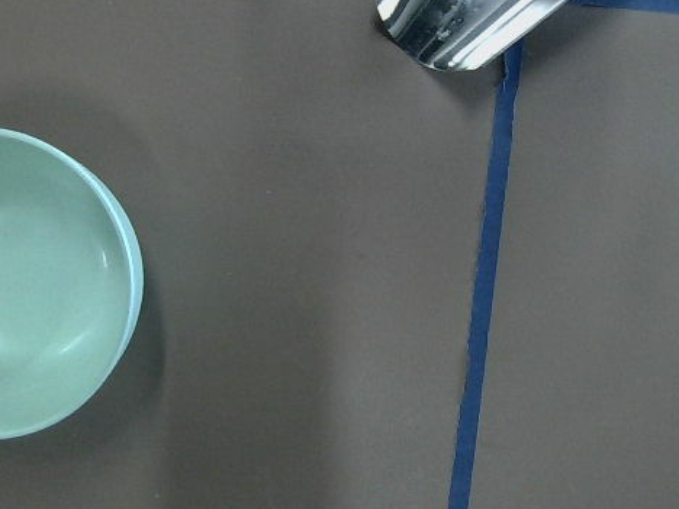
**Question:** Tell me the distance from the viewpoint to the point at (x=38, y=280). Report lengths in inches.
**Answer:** 13.8 in

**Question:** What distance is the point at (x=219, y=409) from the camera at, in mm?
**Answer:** 353 mm

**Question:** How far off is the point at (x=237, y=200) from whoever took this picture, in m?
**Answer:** 0.342 m

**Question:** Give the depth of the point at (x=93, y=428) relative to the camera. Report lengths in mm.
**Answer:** 362 mm

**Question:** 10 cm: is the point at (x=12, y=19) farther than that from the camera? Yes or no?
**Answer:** Yes

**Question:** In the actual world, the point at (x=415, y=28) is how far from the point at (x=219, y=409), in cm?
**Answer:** 21.6 cm

